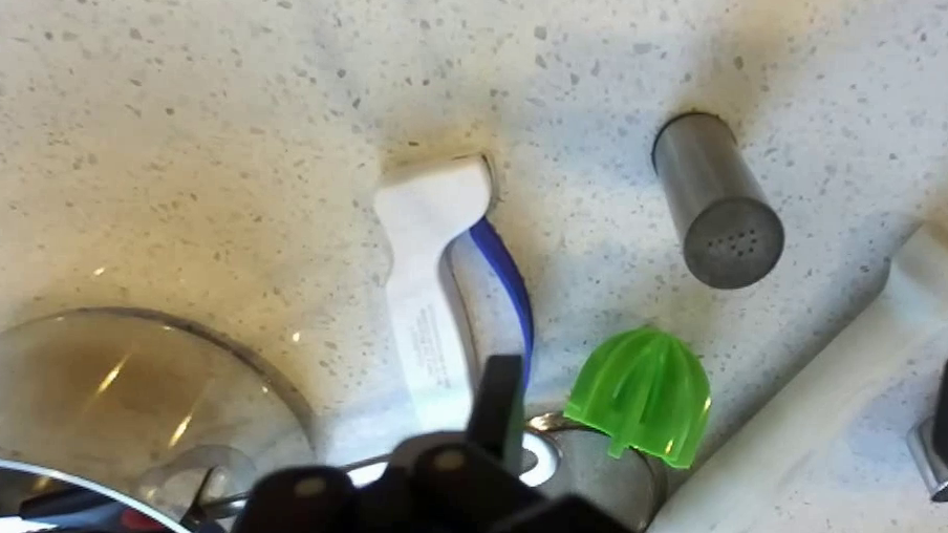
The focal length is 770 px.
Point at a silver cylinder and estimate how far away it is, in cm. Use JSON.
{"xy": [729, 226], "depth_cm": 23.5}
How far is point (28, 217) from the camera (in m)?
0.310
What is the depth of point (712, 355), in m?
0.359
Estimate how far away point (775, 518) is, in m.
0.419
